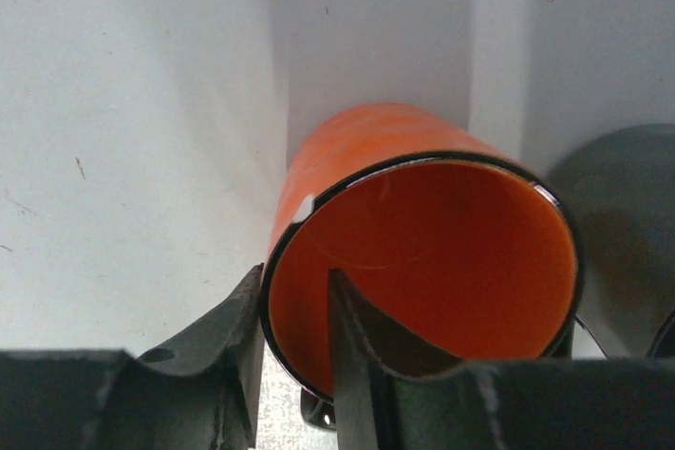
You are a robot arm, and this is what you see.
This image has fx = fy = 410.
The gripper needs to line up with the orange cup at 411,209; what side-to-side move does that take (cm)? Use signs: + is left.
-5.2
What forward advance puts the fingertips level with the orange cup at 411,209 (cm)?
4.2
